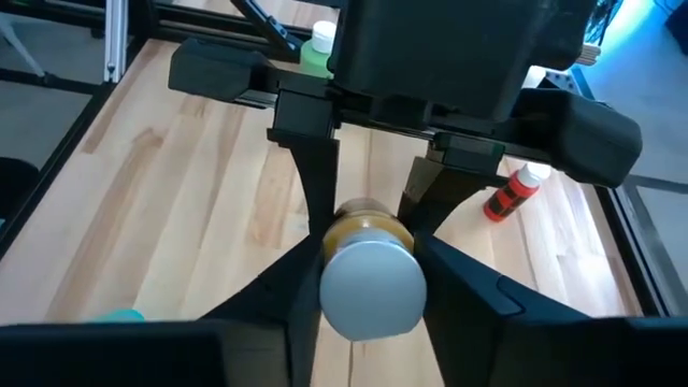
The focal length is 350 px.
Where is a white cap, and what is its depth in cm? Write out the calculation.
Pixel: (324, 27)
Edge pixels: (319, 52), (326, 20)
Size in pixels = √((326 − 319)² + (52 − 20)²) = 33 px
Physical size ≈ 3.3 cm
Distance from the camera = focal length × physical size ÷ size in pixels = 350 × 3.3 ÷ 33 = 35.0 cm
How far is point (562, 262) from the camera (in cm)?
44.8
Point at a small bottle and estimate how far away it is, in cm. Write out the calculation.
Pixel: (373, 289)
Edge pixels: (325, 269), (420, 269)
Size in pixels = 420 − 325 = 95 px
Physical size ≈ 2.3 cm
Distance from the camera = focal length × physical size ÷ size in pixels = 350 × 2.3 ÷ 95 = 8.5 cm
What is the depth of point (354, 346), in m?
0.357
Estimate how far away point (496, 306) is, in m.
0.062
